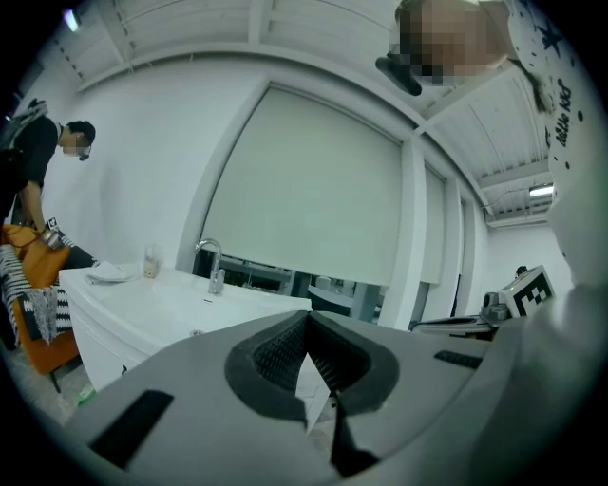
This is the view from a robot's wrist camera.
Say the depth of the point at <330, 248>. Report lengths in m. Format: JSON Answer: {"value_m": 1.003}
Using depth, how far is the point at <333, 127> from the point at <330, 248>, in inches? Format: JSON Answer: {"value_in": 41.3}
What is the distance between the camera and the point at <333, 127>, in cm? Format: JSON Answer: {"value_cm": 104.5}
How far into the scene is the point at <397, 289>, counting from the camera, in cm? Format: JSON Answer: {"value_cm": 105.0}
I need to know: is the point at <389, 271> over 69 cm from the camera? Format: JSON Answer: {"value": true}
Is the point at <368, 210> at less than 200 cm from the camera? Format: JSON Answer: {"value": true}
